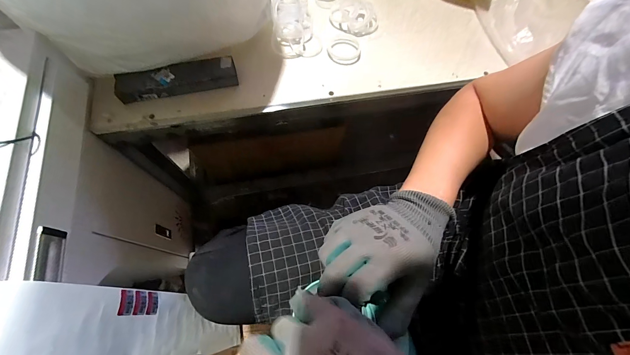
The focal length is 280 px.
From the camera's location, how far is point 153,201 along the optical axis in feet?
2.34

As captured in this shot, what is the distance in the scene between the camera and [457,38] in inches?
25.27

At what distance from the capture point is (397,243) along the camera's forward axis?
0.26 metres

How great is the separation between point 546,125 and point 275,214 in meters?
0.36

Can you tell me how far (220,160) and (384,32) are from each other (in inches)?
21.98

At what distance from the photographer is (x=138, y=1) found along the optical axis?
1.131 feet

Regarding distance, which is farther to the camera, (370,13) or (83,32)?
(370,13)

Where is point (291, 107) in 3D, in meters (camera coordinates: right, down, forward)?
(-0.043, -0.128, 0.516)

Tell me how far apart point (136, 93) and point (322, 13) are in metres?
0.40

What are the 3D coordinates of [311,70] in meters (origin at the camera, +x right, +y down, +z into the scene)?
(-0.006, -0.210, 0.557)

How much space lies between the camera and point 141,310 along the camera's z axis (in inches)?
16.76

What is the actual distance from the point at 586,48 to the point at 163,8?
44.5 centimetres

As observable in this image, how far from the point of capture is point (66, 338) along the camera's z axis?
1.060ft

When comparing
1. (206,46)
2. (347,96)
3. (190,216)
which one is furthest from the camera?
(190,216)

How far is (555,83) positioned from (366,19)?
470mm

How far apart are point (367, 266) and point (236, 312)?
8.76 inches

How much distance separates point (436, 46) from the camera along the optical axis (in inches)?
24.83

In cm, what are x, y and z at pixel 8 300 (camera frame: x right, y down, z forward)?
(-30.9, 12.4, 28.6)

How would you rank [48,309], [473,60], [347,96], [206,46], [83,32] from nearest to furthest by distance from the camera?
[48,309] → [83,32] → [206,46] → [347,96] → [473,60]

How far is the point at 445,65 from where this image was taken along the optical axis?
1.978 ft

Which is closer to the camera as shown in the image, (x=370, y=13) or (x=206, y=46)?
(x=206, y=46)

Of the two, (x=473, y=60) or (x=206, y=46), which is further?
(x=473, y=60)

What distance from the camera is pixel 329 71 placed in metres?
0.56
